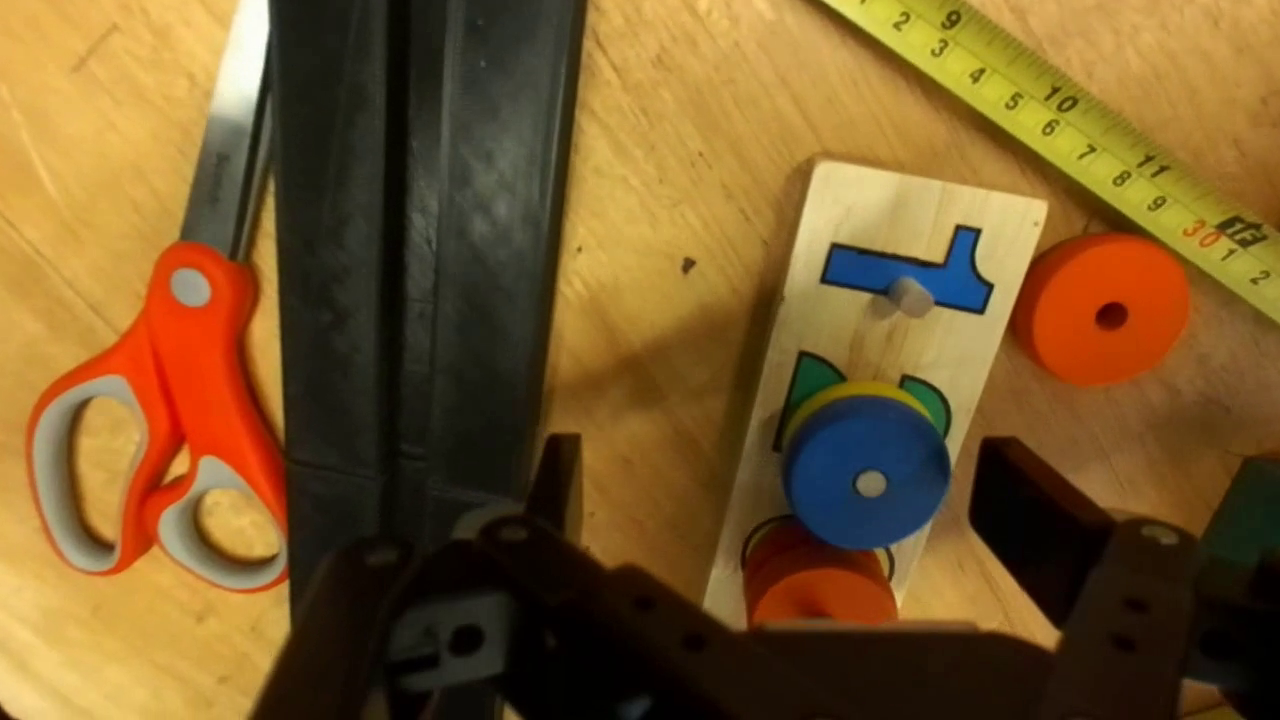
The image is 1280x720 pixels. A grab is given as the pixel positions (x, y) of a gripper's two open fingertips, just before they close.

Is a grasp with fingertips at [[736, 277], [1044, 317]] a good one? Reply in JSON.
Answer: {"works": true}

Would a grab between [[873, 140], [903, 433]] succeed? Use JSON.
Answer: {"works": false, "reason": "finger_hits_object"}

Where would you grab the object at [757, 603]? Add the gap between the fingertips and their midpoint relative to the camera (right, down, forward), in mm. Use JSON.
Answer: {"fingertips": [[707, 390], [1001, 446]], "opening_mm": 76, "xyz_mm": [54, 14, 187]}

